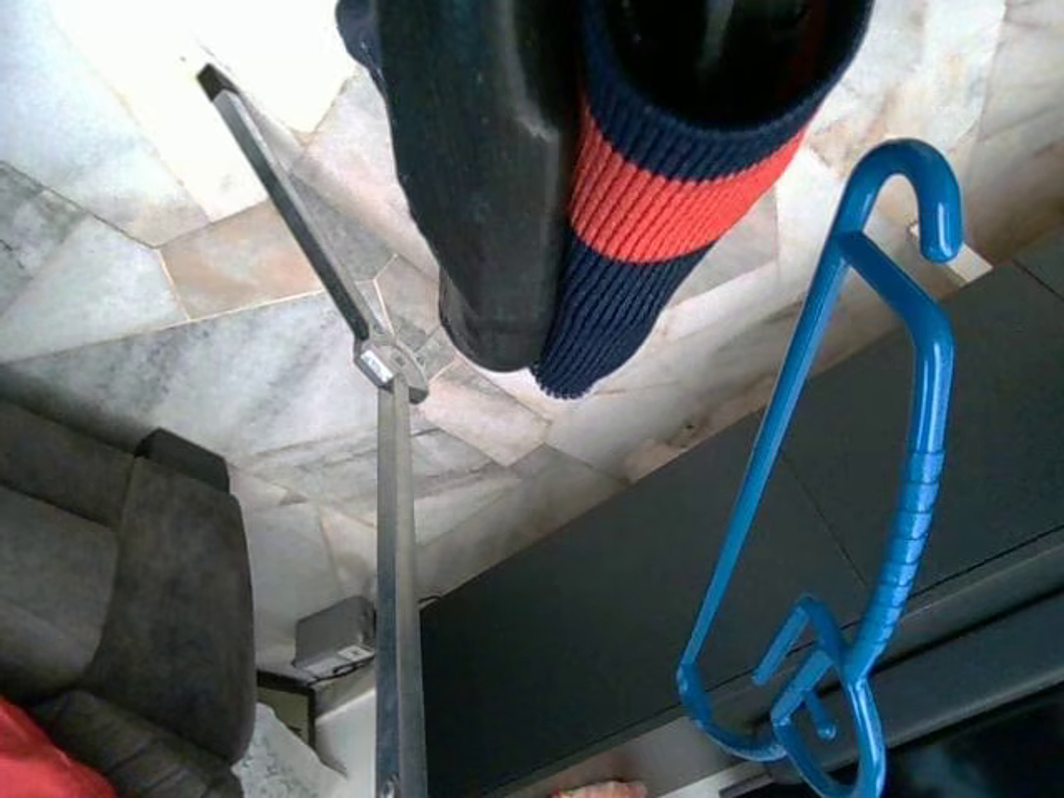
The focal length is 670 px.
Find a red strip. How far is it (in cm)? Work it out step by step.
Position in the image: (634, 215)
Opposite edges: (576, 179), (754, 201)
Apparent span = √((754 - 576)² + (201 - 179)²) = 179 px
Physical span ≈ 1.7 cm
Distance = focal length · physical span / apparent span = 670 · 1.7 / 179 = 6.4 cm
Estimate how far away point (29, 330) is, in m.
0.79
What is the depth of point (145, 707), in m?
0.69
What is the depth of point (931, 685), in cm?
75.2
